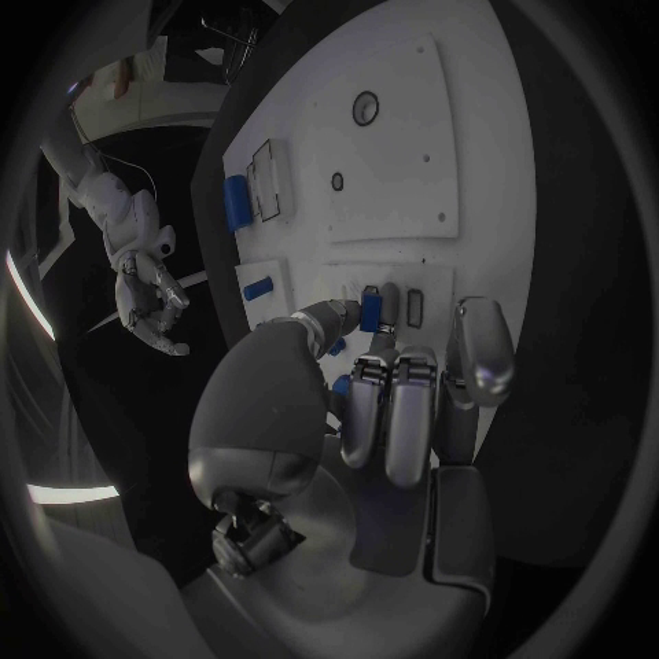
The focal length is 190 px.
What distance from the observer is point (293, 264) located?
0.695 ft

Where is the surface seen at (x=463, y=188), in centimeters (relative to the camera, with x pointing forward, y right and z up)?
(8.4, 8.0, 7.0)

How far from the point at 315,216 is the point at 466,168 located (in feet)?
0.433

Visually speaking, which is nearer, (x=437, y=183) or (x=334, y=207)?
(x=437, y=183)

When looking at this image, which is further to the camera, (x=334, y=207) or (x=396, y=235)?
(x=334, y=207)

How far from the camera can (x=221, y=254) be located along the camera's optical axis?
1.253ft

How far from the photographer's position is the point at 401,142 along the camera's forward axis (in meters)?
0.090

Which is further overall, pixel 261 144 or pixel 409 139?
pixel 261 144

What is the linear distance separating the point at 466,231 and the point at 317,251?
0.133 meters

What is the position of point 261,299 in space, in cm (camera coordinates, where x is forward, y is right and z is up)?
(26.7, -10.8, 3.8)

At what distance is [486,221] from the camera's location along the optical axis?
0.082m

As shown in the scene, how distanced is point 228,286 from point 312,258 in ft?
1.047

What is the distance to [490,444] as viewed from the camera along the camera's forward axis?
12.1cm

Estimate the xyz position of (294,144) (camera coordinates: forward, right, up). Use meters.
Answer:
(0.150, -0.039, 0.152)

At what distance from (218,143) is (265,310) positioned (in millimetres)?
302

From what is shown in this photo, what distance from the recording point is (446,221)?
9.2 cm

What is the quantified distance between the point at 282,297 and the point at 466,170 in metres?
0.212

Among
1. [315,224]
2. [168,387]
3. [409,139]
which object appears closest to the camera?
[409,139]

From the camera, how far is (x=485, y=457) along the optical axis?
12.7cm

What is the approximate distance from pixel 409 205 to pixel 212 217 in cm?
46.0

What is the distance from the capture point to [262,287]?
0.222m

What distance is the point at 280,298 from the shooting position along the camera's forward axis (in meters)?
0.231

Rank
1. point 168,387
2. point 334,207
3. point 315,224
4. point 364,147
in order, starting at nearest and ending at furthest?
point 364,147 → point 334,207 → point 315,224 → point 168,387
